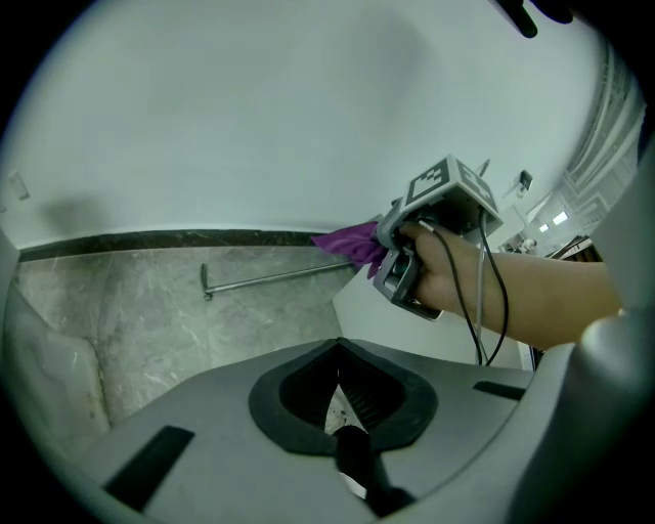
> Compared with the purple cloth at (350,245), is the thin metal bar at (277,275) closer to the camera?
nope
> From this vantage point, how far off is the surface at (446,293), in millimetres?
121mm
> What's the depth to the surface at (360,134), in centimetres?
32.9cm
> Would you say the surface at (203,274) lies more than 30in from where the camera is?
nope
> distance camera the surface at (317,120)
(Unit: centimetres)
27.3cm
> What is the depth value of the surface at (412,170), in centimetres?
48.1cm
